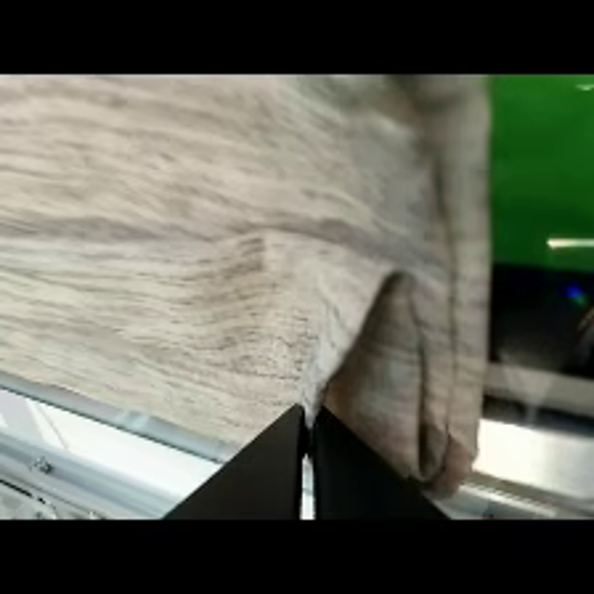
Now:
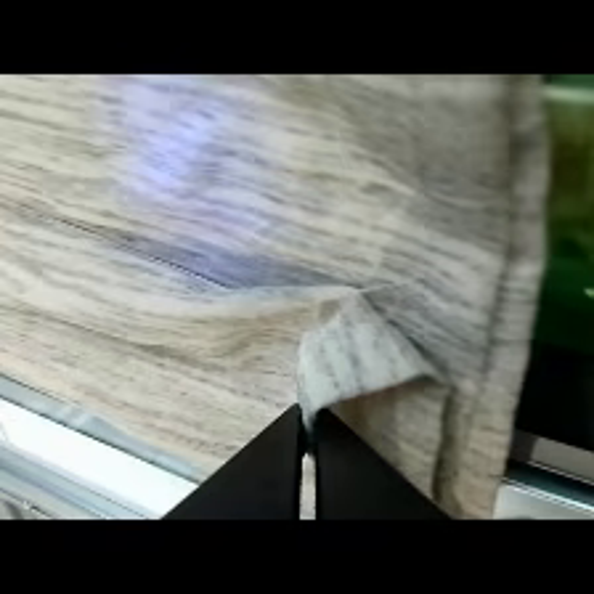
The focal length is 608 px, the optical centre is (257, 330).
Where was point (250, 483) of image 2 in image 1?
on the gripper
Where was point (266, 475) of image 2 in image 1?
on the gripper
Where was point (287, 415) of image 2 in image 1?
on the gripper
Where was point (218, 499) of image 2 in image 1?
on the gripper
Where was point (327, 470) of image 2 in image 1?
on the gripper
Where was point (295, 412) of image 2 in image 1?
on the gripper
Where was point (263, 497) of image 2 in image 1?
on the gripper
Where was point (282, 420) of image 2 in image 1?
on the gripper
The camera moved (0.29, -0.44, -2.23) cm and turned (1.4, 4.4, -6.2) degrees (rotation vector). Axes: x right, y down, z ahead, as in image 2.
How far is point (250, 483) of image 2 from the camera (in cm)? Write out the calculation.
In image 1: it moves with the camera, so can't triangulate
Depth ≈ 11.6 cm
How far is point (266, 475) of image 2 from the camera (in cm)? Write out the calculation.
In image 1: it moves with the camera, so can't triangulate
Depth ≈ 12.0 cm
